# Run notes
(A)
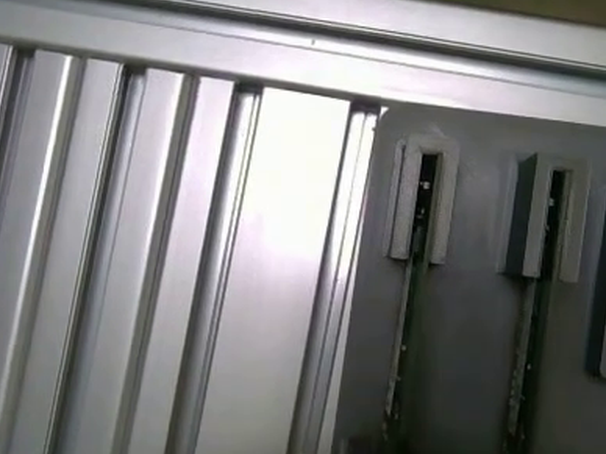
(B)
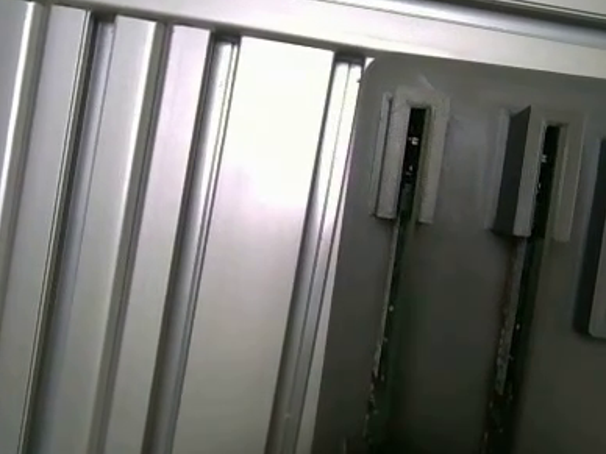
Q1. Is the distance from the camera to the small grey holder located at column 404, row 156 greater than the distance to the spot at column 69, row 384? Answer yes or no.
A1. No

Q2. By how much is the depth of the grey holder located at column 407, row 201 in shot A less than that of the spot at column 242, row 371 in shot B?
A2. 3cm

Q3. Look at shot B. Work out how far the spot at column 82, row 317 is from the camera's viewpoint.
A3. 20cm

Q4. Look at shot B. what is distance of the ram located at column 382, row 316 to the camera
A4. 18cm

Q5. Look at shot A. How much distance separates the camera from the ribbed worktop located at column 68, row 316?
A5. 21cm

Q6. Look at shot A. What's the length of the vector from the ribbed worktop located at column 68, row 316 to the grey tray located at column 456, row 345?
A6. 13cm

